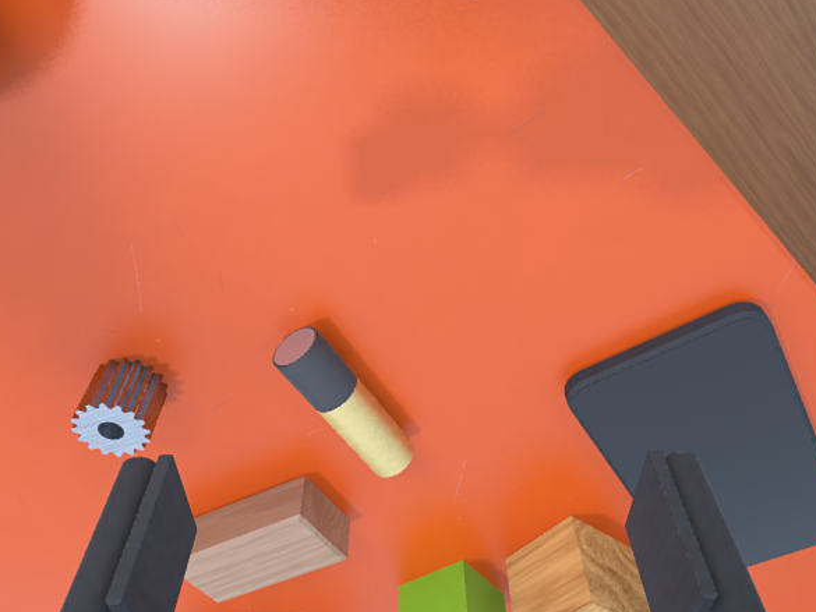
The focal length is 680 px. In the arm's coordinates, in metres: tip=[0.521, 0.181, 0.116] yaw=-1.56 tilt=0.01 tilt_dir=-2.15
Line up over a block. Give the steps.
Block: at (267, 540)
Where the gripper would land: (404, 197)
Error right in the image: about -0.056 m
Error up in the image: about -0.140 m
Image right, in the arm's axes = (cos(yaw), sin(yaw)) = (cos(-1.56), sin(-1.56)) = (0.011, -1.000)
Image up, in the arm's axes = (-sin(yaw), cos(yaw)) = (1.000, 0.011)
Move = error right * image right + error up * image up = -0.056 * (0.011, -1.000) + (-0.140) * (1.000, 0.011) = (-0.141, 0.054) m
Goal = tip + move = (0.521, 0.181) + (-0.141, 0.054) = (0.380, 0.235) m
Length of the move = sqrt((-0.141)^2 + 0.054^2) = 0.151 m
Lined up before the move (within 0.02 m)? 0.151 >= 0.02, so no
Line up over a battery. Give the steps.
Battery: at (343, 400)
Where the gripper would land: (404, 197)
Error right in the image: about -0.021 m
Error up in the image: about -0.068 m
Image right, in the arm's axes = (cos(yaw), sin(yaw)) = (cos(-1.56), sin(-1.56)) = (0.011, -1.000)
Image up, in the arm's axes = (-sin(yaw), cos(yaw)) = (1.000, 0.011)
Move = error right * image right + error up * image up = -0.021 * (0.011, -1.000) + (-0.068) * (1.000, 0.011) = (-0.068, 0.020) m
Goal = tip + move = (0.521, 0.181) + (-0.068, 0.020) = (0.453, 0.201) m
Length of the move = sqrt((-0.068)^2 + 0.020^2) = 0.071 m
Lined up before the move (within 0.02 m)? 0.071 >= 0.02, so no
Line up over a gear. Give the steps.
Gear: at (123, 404)
Where the gripper would land: (404, 197)
Error right in the image: about -0.094 m
Error up in the image: about -0.065 m
Image right, in the arm's axes = (cos(yaw), sin(yaw)) = (cos(-1.56), sin(-1.56)) = (0.011, -1.000)
Image up, in the arm's axes = (-sin(yaw), cos(yaw)) = (1.000, 0.011)
Move = error right * image right + error up * image up = -0.094 * (0.011, -1.000) + (-0.065) * (1.000, 0.011) = (-0.066, 0.093) m
Goal = tip + move = (0.521, 0.181) + (-0.066, 0.093) = (0.455, 0.274) m
Length of the move = sqrt((-0.066)^2 + 0.093^2) = 0.114 m
Lined up before the move (within 0.02 m)? 0.114 >= 0.02, so no
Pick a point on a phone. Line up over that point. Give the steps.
Phone: at (723, 418)
Where the gripper would land: (404, 197)
Error right in the image: about 0.118 m
Error up in the image: about -0.088 m
Image right, in the arm's axes = (cos(yaw), sin(yaw)) = (cos(-1.56), sin(-1.56)) = (0.011, -1.000)
Image up, in the arm's axes = (-sin(yaw), cos(yaw)) = (1.000, 0.011)
Move = error right * image right + error up * image up = 0.118 * (0.011, -1.000) + (-0.088) * (1.000, 0.011) = (-0.087, -0.119) m
Goal = tip + move = (0.521, 0.181) + (-0.087, -0.119) = (0.434, 0.062) m
Length of the move = sqrt((-0.087)^2 + (-0.119)^2) = 0.147 m
Lined up before the move (within 0.02 m)? 0.147 >= 0.02, so no
